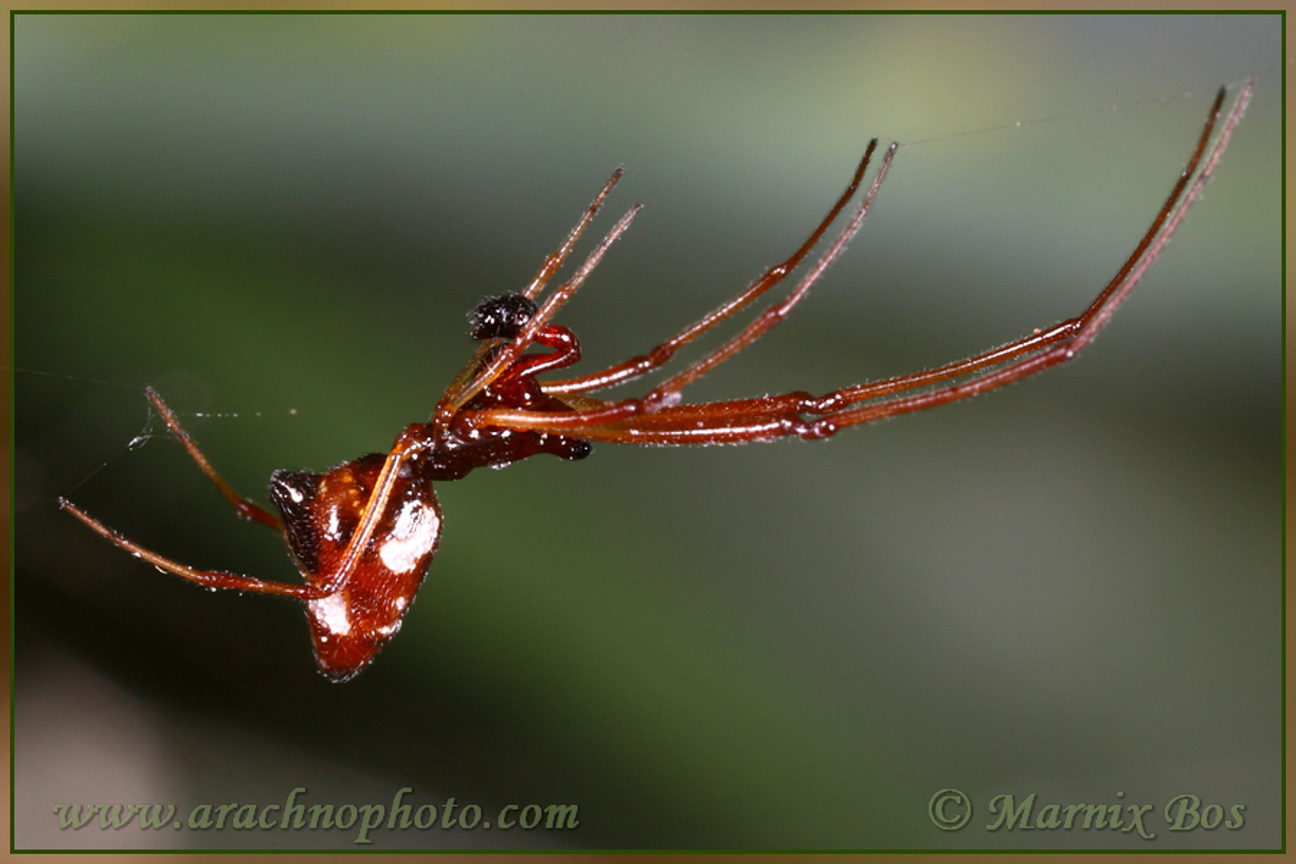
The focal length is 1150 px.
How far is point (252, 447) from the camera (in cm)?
1.6
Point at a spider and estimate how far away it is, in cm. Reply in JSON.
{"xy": [526, 416], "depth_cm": 1.2}
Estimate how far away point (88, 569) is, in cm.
1.6
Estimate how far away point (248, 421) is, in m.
0.016
